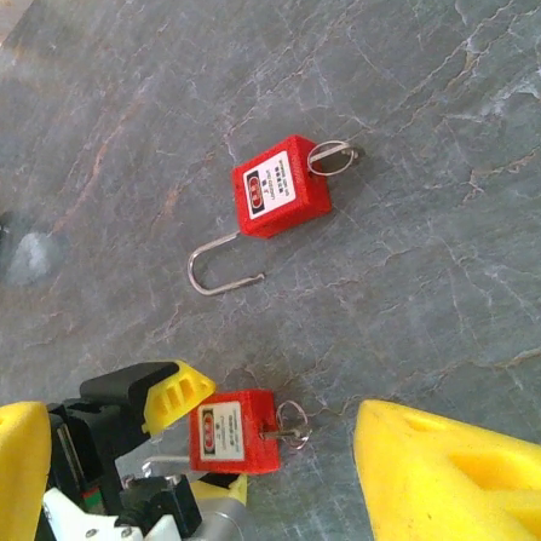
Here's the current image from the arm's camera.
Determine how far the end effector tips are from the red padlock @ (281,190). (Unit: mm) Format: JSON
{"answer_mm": 160}

